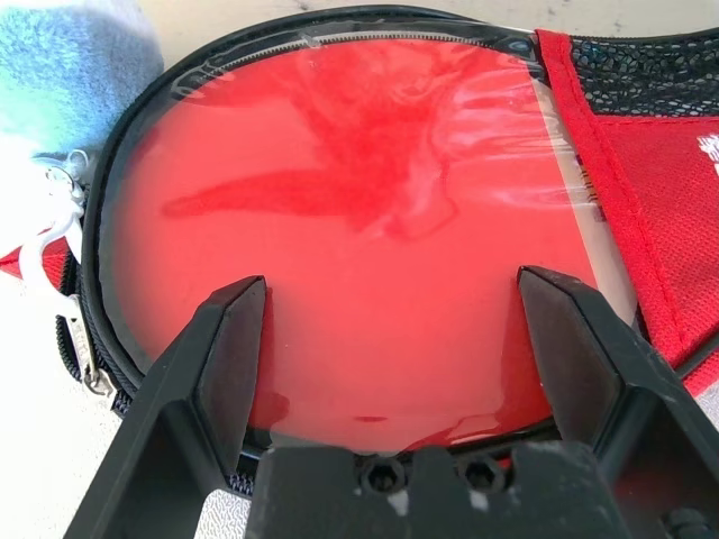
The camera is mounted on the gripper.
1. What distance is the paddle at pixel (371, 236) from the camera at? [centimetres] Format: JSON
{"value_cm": 13.9}
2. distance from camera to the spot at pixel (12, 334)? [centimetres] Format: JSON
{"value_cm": 13.2}
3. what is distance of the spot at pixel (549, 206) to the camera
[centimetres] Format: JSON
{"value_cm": 14.1}
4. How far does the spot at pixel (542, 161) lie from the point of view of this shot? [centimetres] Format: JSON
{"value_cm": 14.8}
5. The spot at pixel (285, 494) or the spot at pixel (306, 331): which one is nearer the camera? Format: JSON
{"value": "spot at pixel (285, 494)"}
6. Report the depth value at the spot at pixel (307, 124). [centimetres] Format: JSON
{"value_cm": 16.1}
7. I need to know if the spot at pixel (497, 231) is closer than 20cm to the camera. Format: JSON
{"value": true}
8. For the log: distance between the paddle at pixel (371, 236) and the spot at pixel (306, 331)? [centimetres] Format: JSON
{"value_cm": 3.6}
